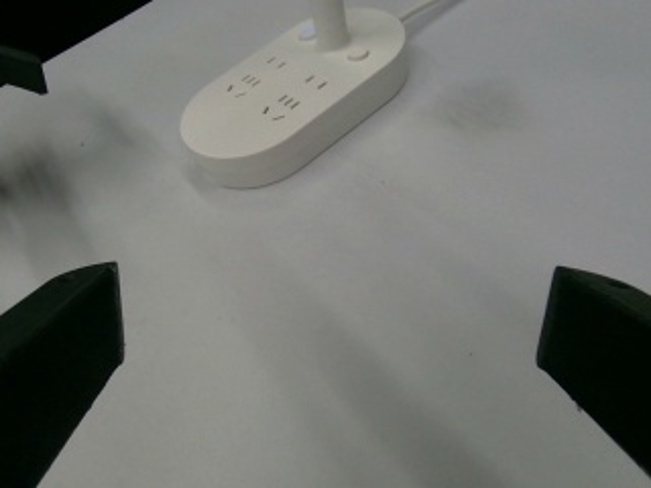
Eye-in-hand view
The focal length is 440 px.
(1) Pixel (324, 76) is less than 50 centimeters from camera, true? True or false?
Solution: True.
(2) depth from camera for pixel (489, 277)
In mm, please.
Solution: Around 227 millimeters.
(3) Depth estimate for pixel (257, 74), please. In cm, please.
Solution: Around 31.8 centimeters.
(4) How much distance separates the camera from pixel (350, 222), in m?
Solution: Around 0.263 meters.
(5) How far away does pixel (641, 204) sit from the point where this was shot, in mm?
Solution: Around 234 millimeters.
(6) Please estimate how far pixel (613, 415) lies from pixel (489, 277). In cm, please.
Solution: Around 15.0 centimeters.
